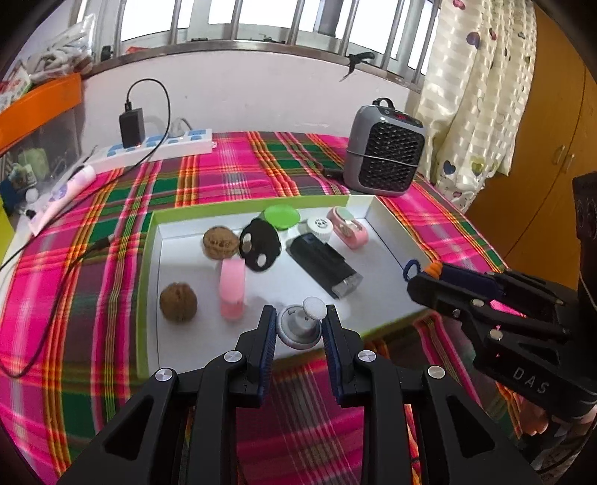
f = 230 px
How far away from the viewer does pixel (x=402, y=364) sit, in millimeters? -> 154 mm from the camera.
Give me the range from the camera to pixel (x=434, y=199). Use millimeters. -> About 384 mm from the camera.
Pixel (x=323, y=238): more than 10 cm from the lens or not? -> Yes
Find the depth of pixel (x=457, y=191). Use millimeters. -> The depth is 677 mm.
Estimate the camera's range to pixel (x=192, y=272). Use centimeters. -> The camera is 18.1 cm from pixel (x=192, y=272).
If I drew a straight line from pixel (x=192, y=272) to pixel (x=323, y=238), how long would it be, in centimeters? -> I'd say 12.6 cm.
